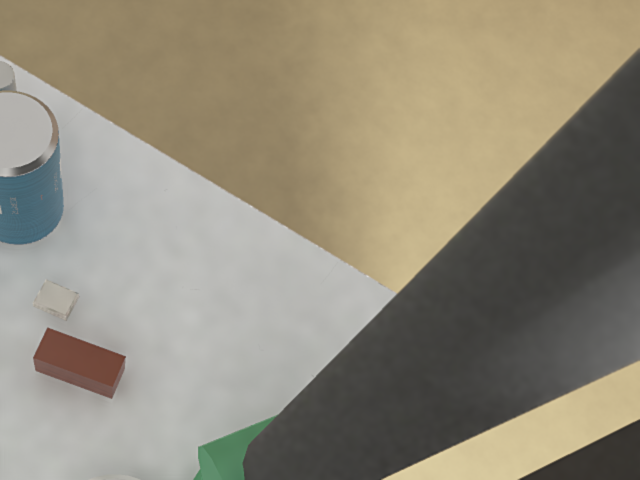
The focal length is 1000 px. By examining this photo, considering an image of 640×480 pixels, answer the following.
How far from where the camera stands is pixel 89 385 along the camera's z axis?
28.21 inches

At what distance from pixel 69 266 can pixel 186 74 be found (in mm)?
1149

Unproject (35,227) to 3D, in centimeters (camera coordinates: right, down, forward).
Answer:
(-21.1, -0.9, 74.0)

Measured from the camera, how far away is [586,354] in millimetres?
216

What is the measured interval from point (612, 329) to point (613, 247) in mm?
26

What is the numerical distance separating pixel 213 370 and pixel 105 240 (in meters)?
0.134

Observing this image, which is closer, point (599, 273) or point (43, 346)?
point (599, 273)

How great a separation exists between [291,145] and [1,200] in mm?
1179

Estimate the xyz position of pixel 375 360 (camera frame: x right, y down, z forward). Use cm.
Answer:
(1.7, 3.7, 30.9)

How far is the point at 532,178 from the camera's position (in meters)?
0.206

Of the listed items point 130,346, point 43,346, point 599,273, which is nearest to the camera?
point 599,273

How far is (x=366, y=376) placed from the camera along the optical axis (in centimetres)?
31.9

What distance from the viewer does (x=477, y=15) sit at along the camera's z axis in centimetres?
206.2

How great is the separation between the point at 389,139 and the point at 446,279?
1662 millimetres

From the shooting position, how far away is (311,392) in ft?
1.305

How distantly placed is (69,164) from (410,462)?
519 mm

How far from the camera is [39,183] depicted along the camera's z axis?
685 mm

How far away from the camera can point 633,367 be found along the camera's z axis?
180.4 centimetres

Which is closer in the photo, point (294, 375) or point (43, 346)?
point (43, 346)

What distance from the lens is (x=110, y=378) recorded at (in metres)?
0.703

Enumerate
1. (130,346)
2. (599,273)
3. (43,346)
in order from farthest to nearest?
(130,346), (43,346), (599,273)

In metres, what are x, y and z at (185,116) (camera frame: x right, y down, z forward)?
(-0.246, -0.226, 1.827)
